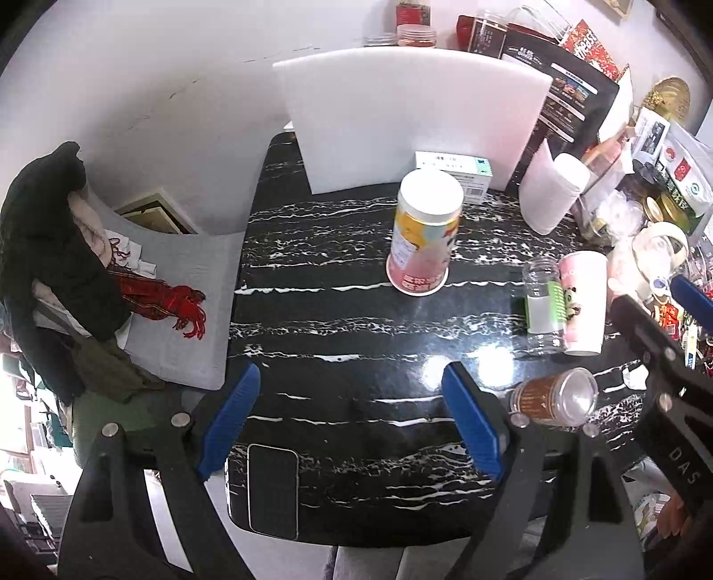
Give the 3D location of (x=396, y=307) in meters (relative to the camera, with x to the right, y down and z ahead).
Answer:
(0.060, 0.029, 0.369)

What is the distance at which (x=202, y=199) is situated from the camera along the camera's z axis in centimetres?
76.7

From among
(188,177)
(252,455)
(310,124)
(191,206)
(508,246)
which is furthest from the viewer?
(191,206)

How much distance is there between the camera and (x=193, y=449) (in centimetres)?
6.2

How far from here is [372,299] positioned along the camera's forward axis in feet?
1.239

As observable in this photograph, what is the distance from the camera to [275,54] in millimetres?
383

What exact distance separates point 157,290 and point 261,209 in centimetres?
51.2

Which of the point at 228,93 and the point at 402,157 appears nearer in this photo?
the point at 402,157

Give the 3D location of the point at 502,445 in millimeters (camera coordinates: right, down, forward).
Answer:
(44, 47, 61)

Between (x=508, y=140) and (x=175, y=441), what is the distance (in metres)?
0.468

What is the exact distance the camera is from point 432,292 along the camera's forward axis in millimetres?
371

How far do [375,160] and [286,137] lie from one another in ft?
0.889

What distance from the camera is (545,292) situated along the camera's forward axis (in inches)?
11.54

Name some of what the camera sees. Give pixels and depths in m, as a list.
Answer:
- black marble table (334, 321): 0.371 m

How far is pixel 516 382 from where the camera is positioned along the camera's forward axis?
1.004 feet

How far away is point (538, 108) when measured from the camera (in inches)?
9.66

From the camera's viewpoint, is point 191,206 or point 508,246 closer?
point 508,246

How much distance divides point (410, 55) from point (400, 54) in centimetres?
1.2
